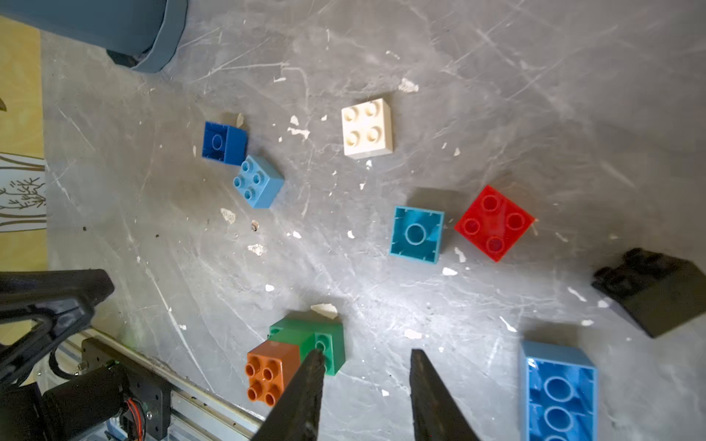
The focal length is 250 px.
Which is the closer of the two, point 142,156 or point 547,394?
point 547,394

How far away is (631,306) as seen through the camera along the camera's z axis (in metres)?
0.117

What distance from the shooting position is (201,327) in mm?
281

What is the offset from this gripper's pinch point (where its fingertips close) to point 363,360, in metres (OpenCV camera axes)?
(0.001, 0.057, 0.110)

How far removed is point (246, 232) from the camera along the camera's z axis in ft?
0.818

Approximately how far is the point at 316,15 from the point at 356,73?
0.063m

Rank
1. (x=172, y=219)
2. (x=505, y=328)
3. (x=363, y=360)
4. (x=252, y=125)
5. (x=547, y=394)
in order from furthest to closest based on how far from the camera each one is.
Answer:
(x=172, y=219), (x=252, y=125), (x=363, y=360), (x=505, y=328), (x=547, y=394)

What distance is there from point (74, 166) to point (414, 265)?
525mm

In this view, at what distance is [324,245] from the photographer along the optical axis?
215 mm

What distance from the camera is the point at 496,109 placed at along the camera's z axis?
0.533 ft

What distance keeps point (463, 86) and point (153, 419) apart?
471 millimetres

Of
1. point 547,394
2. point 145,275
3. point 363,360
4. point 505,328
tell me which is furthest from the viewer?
point 145,275

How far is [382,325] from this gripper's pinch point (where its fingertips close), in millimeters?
107

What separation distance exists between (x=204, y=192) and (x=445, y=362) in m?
0.278

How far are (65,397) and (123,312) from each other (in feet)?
0.301

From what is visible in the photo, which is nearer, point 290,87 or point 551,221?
point 551,221

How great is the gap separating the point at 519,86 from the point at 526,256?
101 millimetres

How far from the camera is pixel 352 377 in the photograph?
210 mm

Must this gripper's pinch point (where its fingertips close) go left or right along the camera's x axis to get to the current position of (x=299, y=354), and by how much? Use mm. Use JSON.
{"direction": "left", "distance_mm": 45}

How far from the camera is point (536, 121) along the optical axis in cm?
15.5

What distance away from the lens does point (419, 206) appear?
184mm

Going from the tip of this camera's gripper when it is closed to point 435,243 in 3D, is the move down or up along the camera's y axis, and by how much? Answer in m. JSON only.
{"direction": "up", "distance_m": 0.038}

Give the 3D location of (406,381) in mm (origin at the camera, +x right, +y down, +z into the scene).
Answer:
(35, 115, 192)

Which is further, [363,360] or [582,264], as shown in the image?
[363,360]

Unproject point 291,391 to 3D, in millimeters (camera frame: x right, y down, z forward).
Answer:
(-20, 46, 72)

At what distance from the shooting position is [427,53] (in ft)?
0.583

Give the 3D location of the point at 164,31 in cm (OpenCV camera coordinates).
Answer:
(-20.4, -18.4, 25.7)
